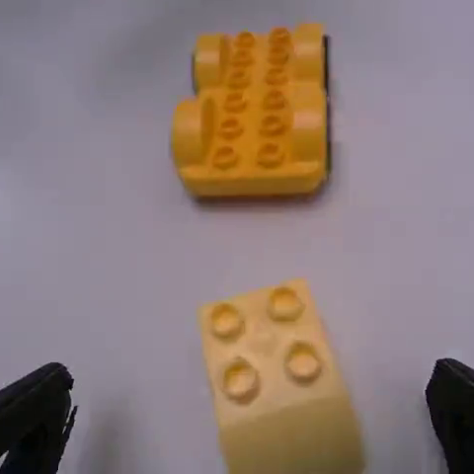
Operator: Along the viewing direction, how far away is the yellow block seen at (285, 419)?
A. 6 cm B. 9 cm
Robot: B.
